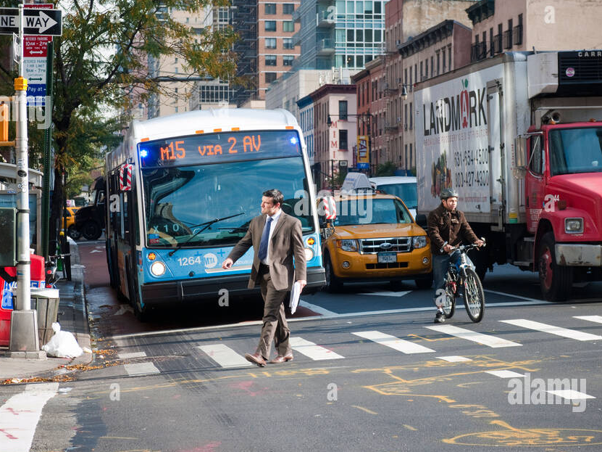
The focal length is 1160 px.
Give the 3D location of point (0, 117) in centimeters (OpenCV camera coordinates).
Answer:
(-367, -133, 1428)

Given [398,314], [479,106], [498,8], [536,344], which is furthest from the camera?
[498,8]

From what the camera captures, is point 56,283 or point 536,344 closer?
point 536,344

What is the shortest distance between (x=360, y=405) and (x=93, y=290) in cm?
1971

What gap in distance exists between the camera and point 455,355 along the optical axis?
12.7 metres

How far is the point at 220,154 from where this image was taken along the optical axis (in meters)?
17.8

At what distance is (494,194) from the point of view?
20824 mm

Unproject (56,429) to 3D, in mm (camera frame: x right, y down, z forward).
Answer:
(-1851, 1539, 8829)

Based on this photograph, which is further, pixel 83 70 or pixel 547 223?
pixel 83 70

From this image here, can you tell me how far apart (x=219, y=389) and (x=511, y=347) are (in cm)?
406

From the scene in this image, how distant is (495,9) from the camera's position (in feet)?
253

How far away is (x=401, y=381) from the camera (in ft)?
35.7

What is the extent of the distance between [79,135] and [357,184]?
2651 cm

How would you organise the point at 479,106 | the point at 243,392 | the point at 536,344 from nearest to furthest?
the point at 243,392, the point at 536,344, the point at 479,106

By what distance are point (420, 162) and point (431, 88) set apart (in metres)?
1.97

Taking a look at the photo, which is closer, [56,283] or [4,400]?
[4,400]

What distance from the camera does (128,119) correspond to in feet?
102

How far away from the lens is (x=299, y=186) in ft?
59.1

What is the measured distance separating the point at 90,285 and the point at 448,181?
10836mm

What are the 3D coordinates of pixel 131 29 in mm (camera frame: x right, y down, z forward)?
(-3648, -4228, 25110)

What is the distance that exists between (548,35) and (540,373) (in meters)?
63.3

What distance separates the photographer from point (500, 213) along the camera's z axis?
20.7 m

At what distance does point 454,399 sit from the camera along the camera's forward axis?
966cm
